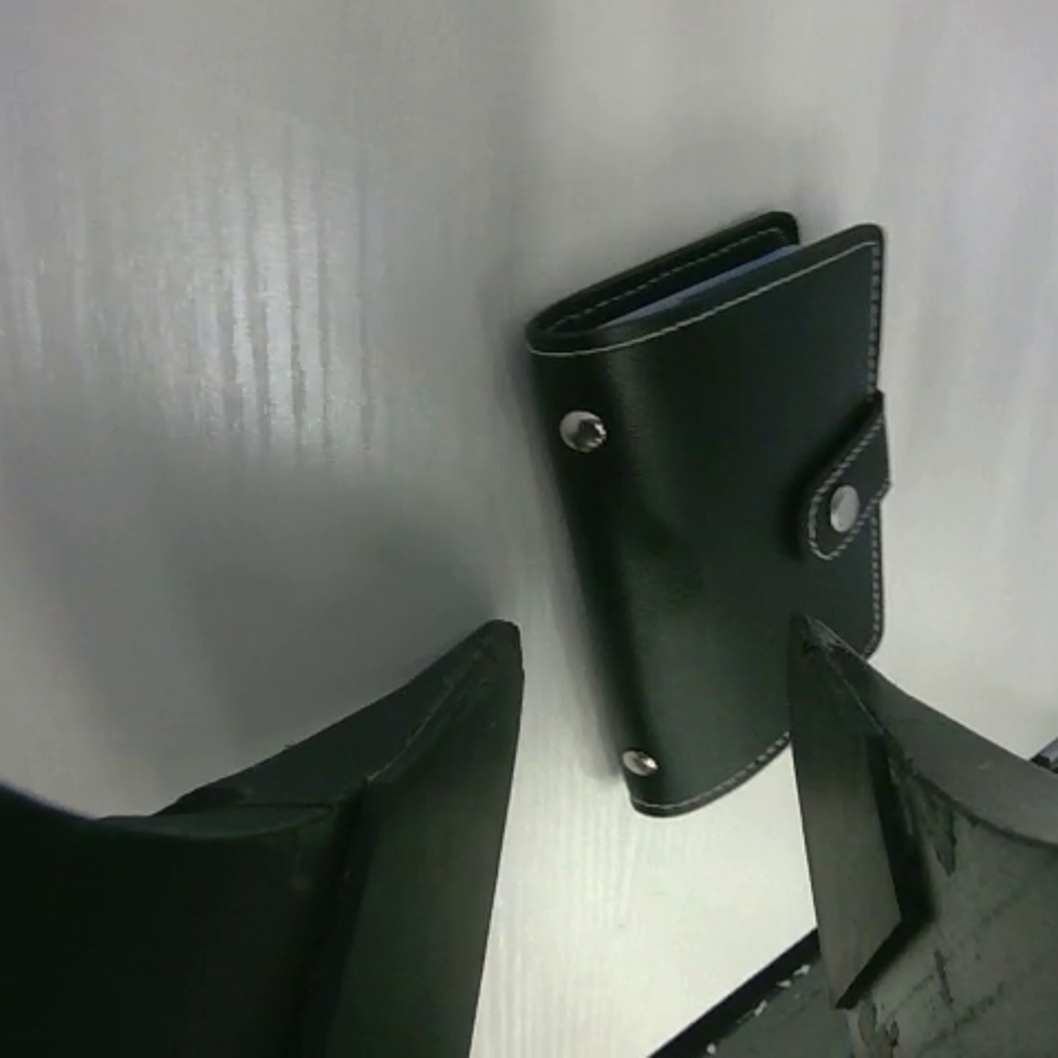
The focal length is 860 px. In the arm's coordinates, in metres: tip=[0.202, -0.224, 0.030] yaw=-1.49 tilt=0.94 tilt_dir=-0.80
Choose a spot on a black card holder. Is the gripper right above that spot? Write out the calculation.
Black card holder: pixel (710, 397)
Spot straight below the gripper: (618, 627)
Offset right in the image ≈ 0.014 m
Offset up in the image ≈ 0.040 m
Image right, in the arm's axes = (cos(yaw), sin(yaw)) = (cos(-1.49), sin(-1.49)) = (0.081, -0.997)
Image up, in the arm's axes = (-sin(yaw), cos(yaw)) = (0.997, 0.081)
Move = offset right * image right + offset up * image up = 0.014 * (0.081, -0.997) + 0.040 * (0.997, 0.081) = (0.041, -0.011) m
Target = tip + move = (0.202, -0.224) + (0.041, -0.011) = (0.243, -0.235) m
Distance to move = sqrt(0.041^2 + (-0.011)^2) = 0.042 m
Lined up (within 0.02 m)? 0.042 >= 0.02, so no
